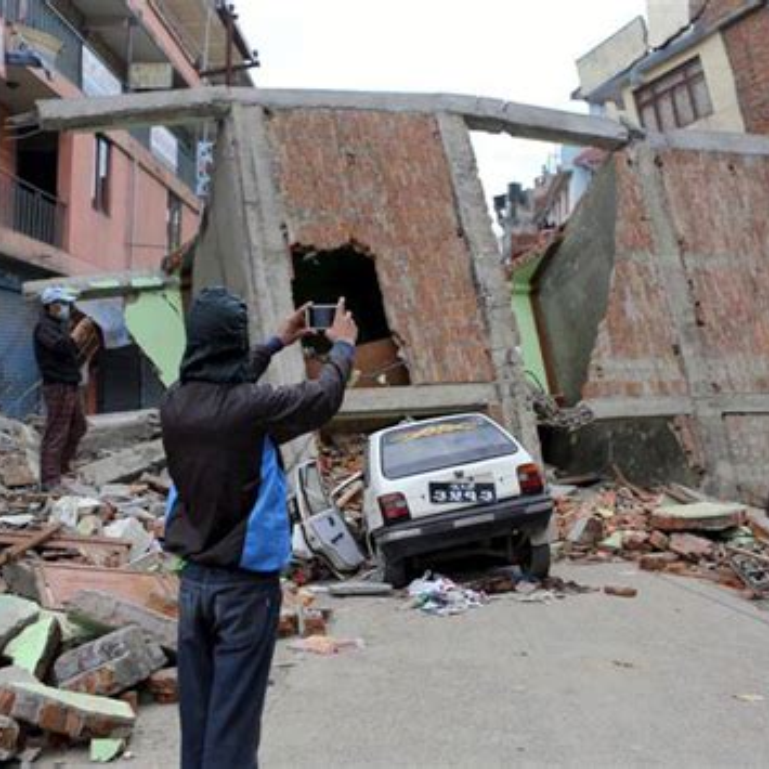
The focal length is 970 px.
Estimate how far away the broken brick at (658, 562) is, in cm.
936.7
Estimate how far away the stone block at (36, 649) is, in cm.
498.4
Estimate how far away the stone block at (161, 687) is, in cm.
496.5
